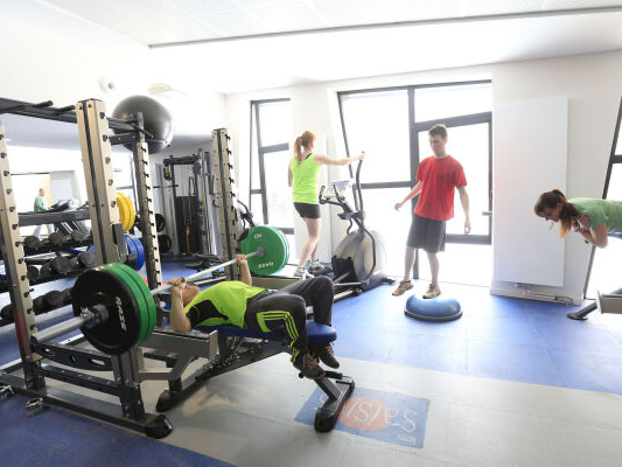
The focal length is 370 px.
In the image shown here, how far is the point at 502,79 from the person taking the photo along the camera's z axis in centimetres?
340

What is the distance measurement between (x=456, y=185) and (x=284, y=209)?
299cm

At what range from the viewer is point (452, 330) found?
2.79m

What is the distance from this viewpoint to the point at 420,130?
13.8 feet

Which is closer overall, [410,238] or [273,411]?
[273,411]

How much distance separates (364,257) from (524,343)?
1.72m

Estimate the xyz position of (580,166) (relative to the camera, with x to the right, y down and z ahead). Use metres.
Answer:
(2.43, -0.60, 3.17)

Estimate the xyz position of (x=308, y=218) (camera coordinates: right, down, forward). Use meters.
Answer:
(-0.02, -0.15, 3.92)

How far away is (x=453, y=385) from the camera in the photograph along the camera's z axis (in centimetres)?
205

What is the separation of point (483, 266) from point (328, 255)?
193 centimetres

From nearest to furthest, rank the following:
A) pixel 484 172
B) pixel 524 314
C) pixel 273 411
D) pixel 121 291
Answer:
pixel 121 291 < pixel 273 411 < pixel 524 314 < pixel 484 172

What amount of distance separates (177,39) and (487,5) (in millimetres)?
2472

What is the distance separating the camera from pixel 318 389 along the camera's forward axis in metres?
2.11

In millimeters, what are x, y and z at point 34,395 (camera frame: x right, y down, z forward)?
(-1589, 933, 2225)

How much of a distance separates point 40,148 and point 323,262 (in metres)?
4.95

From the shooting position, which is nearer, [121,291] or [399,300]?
[121,291]

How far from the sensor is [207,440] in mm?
1746

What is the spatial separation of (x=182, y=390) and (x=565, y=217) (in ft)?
8.65

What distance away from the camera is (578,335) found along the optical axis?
8.51ft

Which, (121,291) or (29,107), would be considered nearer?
(121,291)

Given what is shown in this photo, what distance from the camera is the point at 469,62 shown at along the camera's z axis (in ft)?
11.4

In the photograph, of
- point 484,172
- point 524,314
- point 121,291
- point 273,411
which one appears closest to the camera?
point 121,291

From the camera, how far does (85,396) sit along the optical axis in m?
2.18
